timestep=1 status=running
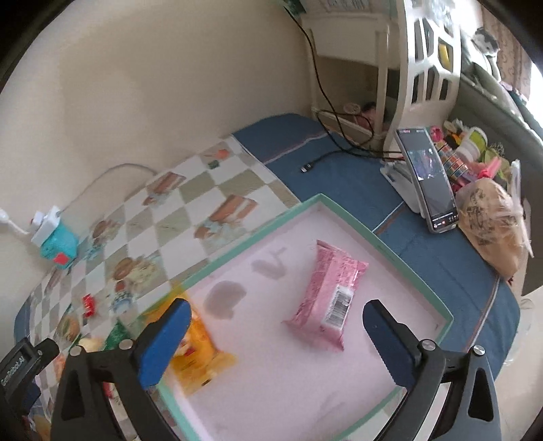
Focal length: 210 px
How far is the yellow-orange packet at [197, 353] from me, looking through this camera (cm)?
16
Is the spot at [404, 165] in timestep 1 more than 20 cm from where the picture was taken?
Yep.
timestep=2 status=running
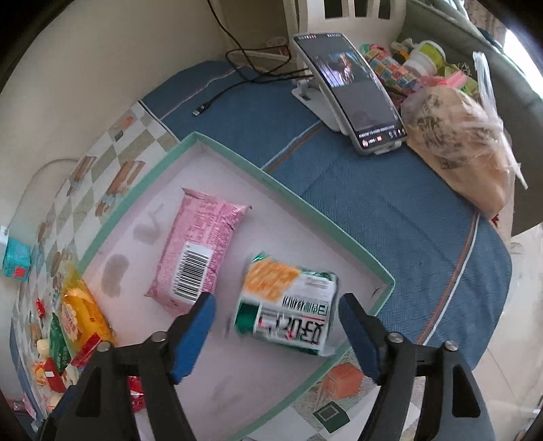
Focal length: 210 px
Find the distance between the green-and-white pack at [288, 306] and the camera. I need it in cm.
13
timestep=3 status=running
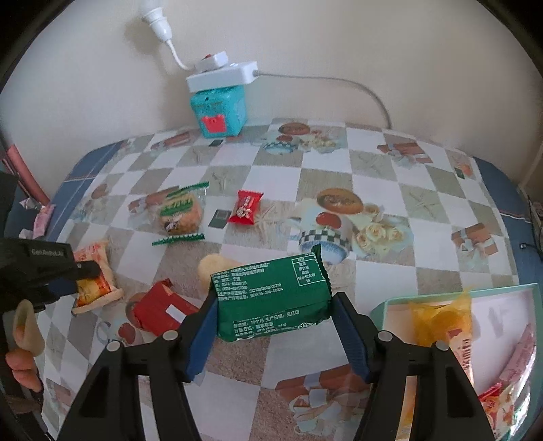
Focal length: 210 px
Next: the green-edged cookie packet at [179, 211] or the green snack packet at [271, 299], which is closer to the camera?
green snack packet
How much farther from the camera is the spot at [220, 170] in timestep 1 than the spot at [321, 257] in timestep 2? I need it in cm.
22
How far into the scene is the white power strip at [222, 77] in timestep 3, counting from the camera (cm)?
24
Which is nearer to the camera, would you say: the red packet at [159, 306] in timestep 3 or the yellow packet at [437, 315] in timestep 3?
yellow packet
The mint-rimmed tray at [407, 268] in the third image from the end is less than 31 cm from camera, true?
Yep.
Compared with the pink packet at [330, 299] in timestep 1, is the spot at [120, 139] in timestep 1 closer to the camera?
Nope.
